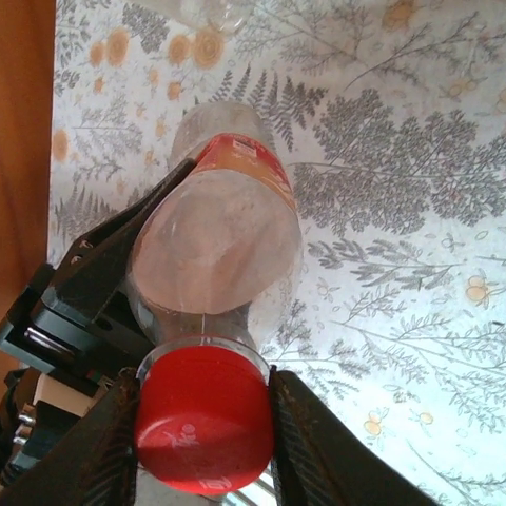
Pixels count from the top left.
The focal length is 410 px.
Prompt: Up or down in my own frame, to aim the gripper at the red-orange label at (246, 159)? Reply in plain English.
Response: Shift up.

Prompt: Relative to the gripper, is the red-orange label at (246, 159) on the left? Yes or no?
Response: no

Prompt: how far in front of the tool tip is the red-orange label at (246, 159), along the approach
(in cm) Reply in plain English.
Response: Close to 8.1 cm.

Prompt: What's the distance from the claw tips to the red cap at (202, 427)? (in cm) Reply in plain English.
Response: About 1.4 cm from the red cap at (202, 427).

